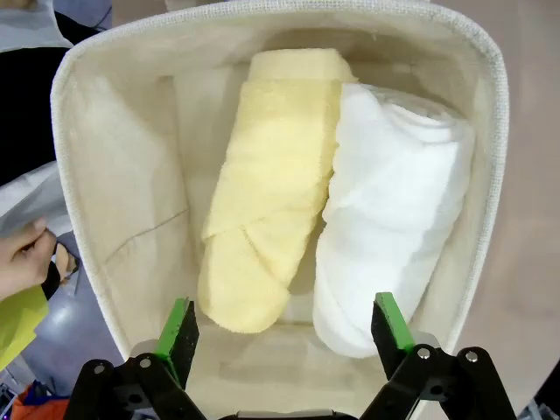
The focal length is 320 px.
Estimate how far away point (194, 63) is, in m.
0.208
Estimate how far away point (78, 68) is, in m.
0.130
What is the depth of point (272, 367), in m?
0.282
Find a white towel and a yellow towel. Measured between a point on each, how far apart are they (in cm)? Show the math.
White towel: pixel (394, 210), depth ≈ 17.2 cm
Yellow towel: pixel (267, 188), depth ≈ 19.7 cm
Offset in the image plane ≈ 7.4 cm
Depth offset = 19.7 − 17.2 = 2.5 cm
Distance = √(offset in the image plane² + depth offset²) = √(7.4² + 2.5²) = 7.8 cm
